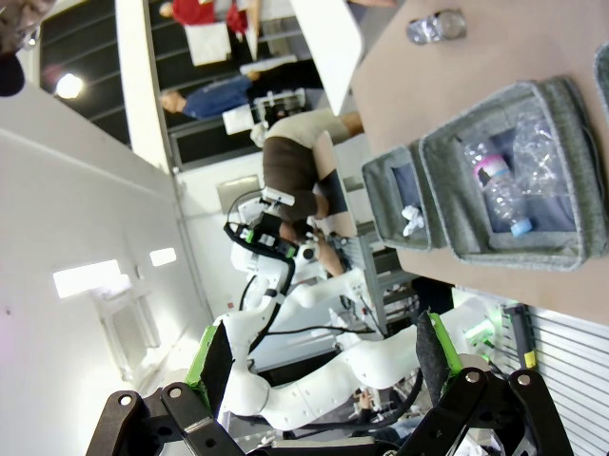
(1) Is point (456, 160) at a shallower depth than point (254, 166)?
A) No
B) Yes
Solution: B)
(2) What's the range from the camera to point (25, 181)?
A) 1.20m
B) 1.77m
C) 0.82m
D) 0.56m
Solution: B)
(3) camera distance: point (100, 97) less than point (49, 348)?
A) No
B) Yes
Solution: A)
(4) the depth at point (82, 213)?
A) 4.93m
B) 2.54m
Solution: B)
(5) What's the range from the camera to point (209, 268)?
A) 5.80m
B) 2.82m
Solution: A)
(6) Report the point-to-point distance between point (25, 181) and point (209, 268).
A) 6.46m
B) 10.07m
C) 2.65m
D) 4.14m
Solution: D)
